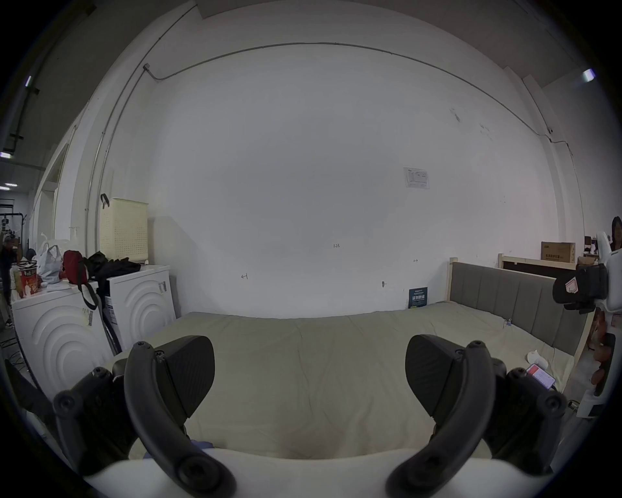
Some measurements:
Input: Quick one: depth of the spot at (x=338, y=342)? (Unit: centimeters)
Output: 82.4 centimeters
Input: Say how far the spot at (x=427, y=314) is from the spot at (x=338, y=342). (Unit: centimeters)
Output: 66.8 centimeters
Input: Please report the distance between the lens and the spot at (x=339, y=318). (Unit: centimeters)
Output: 113.6 centimeters
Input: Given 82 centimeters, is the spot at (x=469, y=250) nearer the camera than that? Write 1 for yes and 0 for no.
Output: 0
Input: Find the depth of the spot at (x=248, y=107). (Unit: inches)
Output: 46.7 inches
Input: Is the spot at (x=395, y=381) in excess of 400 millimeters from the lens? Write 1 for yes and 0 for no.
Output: 1
